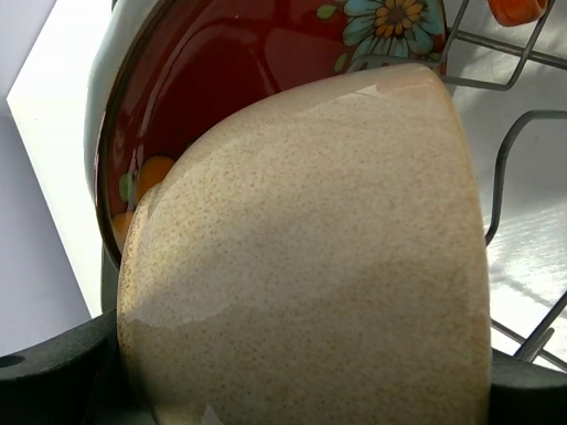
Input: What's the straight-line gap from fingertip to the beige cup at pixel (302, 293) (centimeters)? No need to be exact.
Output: About 8 centimeters straight-line.
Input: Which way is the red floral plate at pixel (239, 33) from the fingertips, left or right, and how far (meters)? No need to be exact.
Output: That's 0.01 meters to the left.
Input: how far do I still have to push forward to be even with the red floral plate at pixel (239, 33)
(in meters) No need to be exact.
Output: 0.04 meters.
